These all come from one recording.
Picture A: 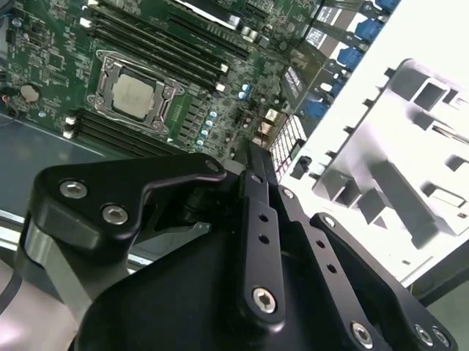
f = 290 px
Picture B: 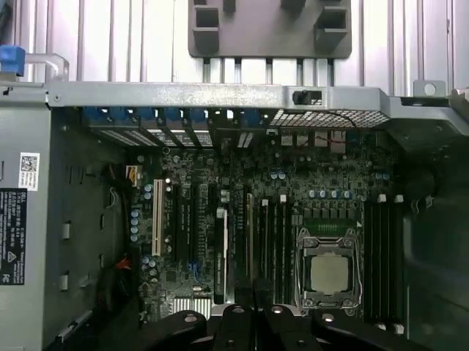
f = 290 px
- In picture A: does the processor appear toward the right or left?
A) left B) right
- A
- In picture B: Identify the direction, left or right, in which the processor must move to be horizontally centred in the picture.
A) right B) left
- B
